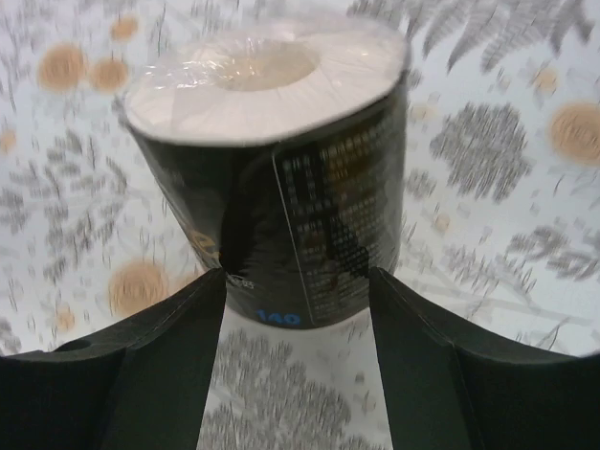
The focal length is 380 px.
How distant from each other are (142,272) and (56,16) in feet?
0.716

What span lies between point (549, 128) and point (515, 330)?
123 mm

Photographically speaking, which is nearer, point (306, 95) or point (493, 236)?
point (306, 95)

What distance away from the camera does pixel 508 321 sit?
0.673ft

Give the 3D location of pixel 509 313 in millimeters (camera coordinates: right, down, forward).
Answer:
(116, 49, 206)

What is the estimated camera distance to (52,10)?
0.293 meters

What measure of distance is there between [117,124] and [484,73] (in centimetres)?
24.8

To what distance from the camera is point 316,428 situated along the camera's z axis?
0.205 m

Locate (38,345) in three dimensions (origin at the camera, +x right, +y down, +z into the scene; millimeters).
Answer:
(-166, 76, 235)

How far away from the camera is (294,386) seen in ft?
0.693

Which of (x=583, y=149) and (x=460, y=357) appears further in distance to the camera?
(x=583, y=149)

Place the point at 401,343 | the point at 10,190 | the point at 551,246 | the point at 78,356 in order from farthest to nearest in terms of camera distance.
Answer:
the point at 10,190 → the point at 551,246 → the point at 401,343 → the point at 78,356

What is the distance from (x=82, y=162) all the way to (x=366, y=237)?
0.220m

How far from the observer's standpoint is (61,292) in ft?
0.790

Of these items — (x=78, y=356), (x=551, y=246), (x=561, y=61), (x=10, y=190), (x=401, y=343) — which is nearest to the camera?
(x=78, y=356)

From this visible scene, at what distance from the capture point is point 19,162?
266mm

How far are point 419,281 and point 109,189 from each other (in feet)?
0.685

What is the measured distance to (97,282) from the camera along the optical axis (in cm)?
23.9

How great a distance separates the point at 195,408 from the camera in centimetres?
10.8

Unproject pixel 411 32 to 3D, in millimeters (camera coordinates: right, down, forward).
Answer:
(75, -129, 250)

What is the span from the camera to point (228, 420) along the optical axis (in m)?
0.212

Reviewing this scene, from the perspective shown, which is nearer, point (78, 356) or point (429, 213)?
point (78, 356)

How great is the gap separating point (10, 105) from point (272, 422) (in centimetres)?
29.1
